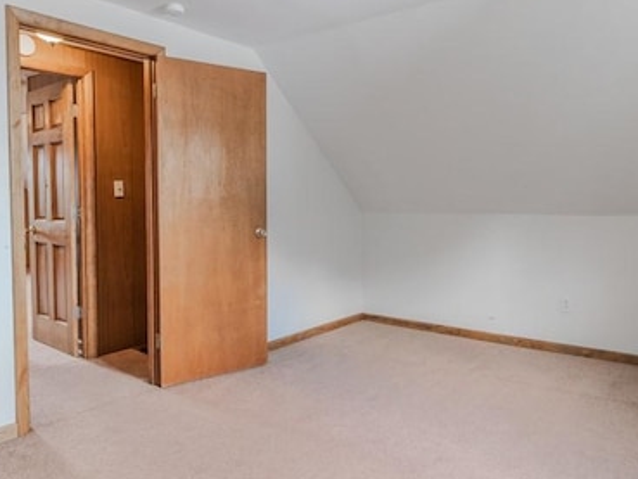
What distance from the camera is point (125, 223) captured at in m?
4.13

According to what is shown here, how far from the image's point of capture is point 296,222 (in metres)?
4.36

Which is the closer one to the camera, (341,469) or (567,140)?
(341,469)

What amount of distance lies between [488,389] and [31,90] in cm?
414

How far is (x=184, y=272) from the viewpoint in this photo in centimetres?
340

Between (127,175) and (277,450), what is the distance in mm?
2542

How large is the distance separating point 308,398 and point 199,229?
1256 millimetres

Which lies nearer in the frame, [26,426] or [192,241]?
[26,426]

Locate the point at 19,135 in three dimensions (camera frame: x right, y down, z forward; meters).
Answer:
(-1.47, -0.51, 2.59)

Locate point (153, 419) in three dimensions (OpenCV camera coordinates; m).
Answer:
(-0.88, 0.95, 2.84)

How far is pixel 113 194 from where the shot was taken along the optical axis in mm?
4034

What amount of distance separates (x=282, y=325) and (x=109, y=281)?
1.37m

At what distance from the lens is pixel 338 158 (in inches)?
180

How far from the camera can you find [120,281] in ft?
13.4

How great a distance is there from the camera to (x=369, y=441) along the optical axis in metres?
2.62

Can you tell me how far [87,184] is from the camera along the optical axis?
12.6ft

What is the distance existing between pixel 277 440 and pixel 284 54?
2.55 m

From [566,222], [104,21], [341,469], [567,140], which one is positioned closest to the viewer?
[341,469]

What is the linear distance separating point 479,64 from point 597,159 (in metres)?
1.04

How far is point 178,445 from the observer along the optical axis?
2535 millimetres

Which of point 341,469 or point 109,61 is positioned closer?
point 341,469

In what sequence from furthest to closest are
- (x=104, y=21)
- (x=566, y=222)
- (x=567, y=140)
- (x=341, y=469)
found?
1. (x=566, y=222)
2. (x=567, y=140)
3. (x=104, y=21)
4. (x=341, y=469)

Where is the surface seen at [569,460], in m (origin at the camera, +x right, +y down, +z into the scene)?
(1.10, 0.98, 2.46)
